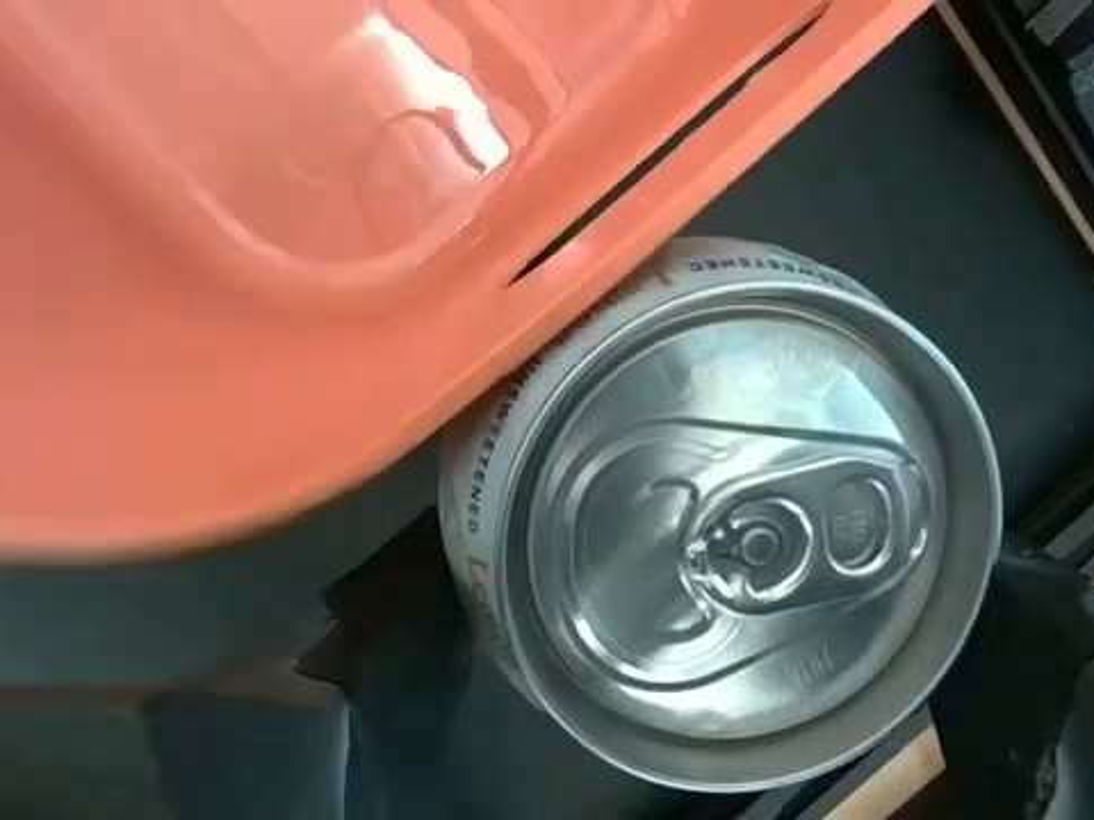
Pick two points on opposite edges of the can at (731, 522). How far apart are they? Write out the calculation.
Real size ≈ 5.7 cm
Endpoints: (571, 330), (897, 720)
Size in pixels = sqrt((897 - 571)^2 + (720 - 330)^2) = 508 px
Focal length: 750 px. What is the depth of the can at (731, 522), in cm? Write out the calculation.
Distance = focal length * real size / size in pixels = 750 * 5.7 / 508 = 8.4 cm
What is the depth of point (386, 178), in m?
0.181
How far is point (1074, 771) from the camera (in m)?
0.062
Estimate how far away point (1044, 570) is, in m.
0.081
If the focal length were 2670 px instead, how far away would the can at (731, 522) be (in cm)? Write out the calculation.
Distance = focal length * real size / size in pixels = 2670 * 5.7 / 508 = 30.0 cm
